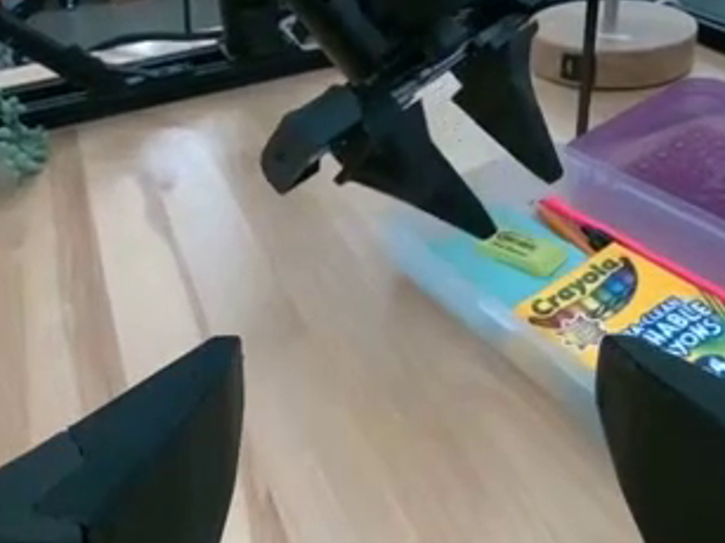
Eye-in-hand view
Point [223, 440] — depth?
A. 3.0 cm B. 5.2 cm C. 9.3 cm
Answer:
C. 9.3 cm
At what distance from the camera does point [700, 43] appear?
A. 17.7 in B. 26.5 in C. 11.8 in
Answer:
B. 26.5 in
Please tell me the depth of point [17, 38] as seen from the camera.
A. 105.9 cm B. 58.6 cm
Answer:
B. 58.6 cm
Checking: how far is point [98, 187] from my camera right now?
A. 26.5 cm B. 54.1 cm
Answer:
B. 54.1 cm
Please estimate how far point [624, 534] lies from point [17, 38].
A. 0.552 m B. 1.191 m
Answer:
A. 0.552 m
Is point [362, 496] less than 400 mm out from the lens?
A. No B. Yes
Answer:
B. Yes
